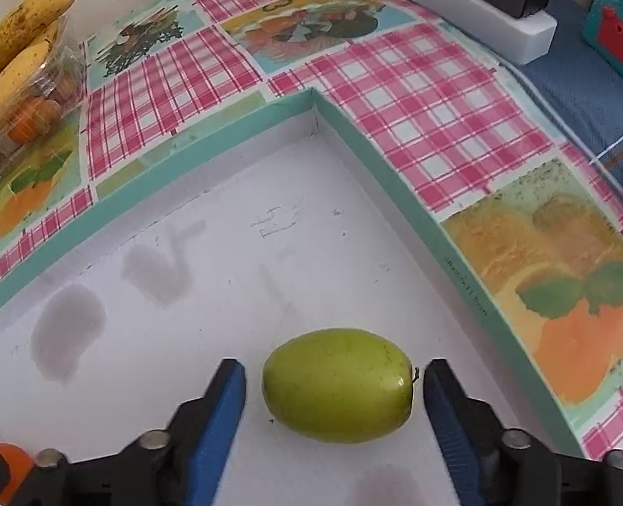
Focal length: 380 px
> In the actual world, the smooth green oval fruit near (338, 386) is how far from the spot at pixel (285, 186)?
Approximately 10.4 cm.
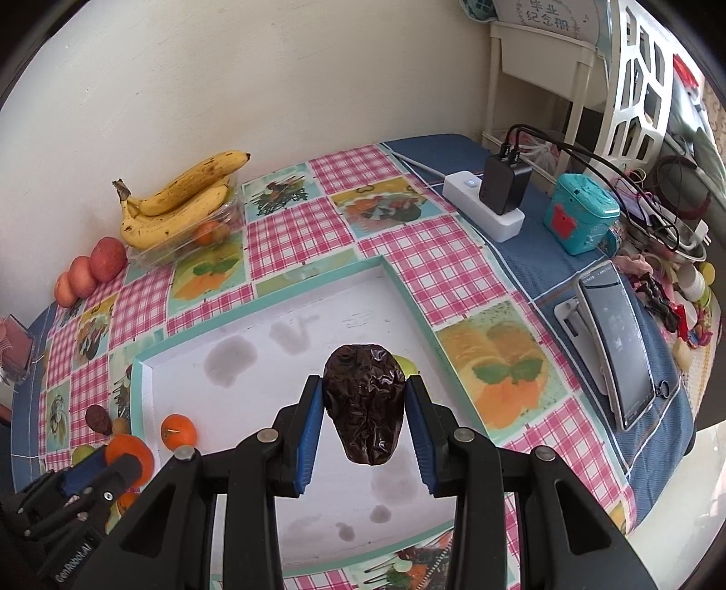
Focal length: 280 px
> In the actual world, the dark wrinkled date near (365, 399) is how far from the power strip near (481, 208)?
Approximately 28.1 cm.
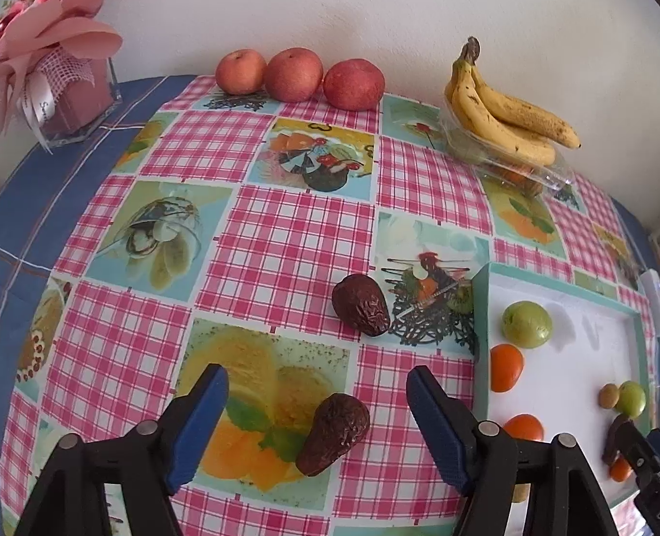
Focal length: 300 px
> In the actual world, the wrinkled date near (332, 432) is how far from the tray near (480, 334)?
Approximately 12.8 cm.
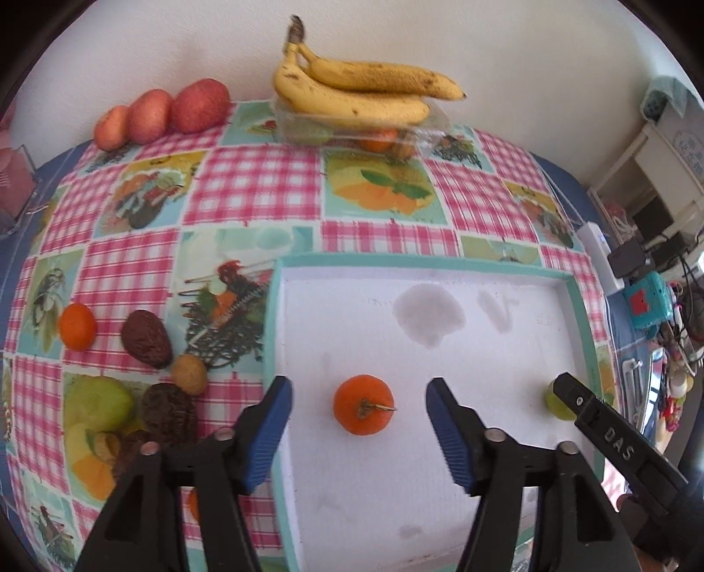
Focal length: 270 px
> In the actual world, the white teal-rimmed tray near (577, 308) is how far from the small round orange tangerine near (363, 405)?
Approximately 24.4 cm.
